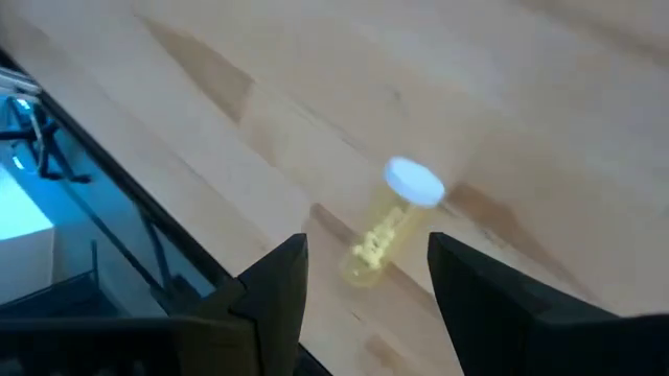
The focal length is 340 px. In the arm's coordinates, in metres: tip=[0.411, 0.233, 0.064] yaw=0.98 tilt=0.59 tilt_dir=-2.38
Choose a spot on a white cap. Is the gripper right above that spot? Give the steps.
White cap: pixel (415, 183)
Spot straight below the gripper: (429, 206)
Gap right in the picture ≈ -0.007 m
Gap up in the picture ≈ 0.010 m
Picture right, in the arm's axes = (cos(yaw), sin(yaw)) = (cos(0.98), sin(0.98)) = (0.557, 0.830)
Picture up, in the arm's axes = (-sin(yaw), cos(yaw)) = (-0.830, 0.557)
Move = gap right · picture right + gap up · picture up = -0.007 · (0.557, 0.830) + 0.010 · (-0.830, 0.557) = (-0.012, 0.000) m
Target = tip + move = (0.411, 0.233) + (-0.012, 0.000) = (0.399, 0.233) m
Distance to move = √((-0.012)² + 0.000²) = 0.012 m
Lined up (within 0.02 m)? 0.012 < 0.02, so yes
